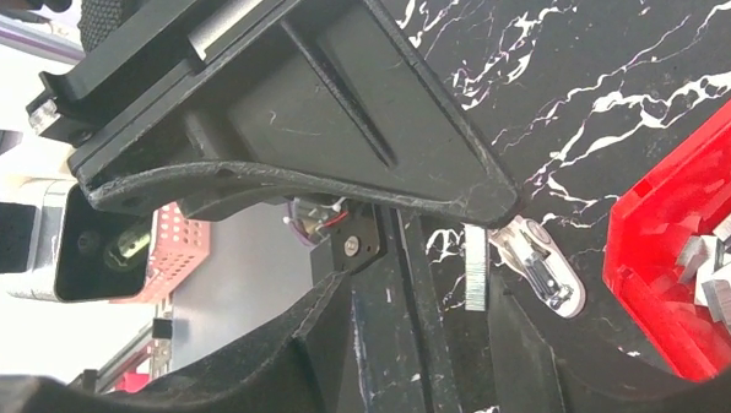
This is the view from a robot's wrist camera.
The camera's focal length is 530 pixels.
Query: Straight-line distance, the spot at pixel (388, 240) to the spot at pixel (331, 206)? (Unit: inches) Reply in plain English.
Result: From the spot at pixel (388, 240) to the spot at pixel (331, 206) it is 3.3 inches.
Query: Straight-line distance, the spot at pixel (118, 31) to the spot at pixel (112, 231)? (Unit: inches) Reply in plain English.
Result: From the spot at pixel (118, 31) to the spot at pixel (112, 231) it is 3.1 inches.
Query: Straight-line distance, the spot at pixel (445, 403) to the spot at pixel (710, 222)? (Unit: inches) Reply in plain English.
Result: From the spot at pixel (445, 403) to the spot at pixel (710, 222) it is 9.1 inches.
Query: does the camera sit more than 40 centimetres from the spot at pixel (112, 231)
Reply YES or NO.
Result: NO
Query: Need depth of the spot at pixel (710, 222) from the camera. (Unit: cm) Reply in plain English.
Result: Along the camera's viewing axis, the spot at pixel (710, 222) is 25.4 centimetres out.
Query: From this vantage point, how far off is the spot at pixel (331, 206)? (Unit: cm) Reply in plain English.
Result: The spot at pixel (331, 206) sits 54.0 centimetres from the camera.
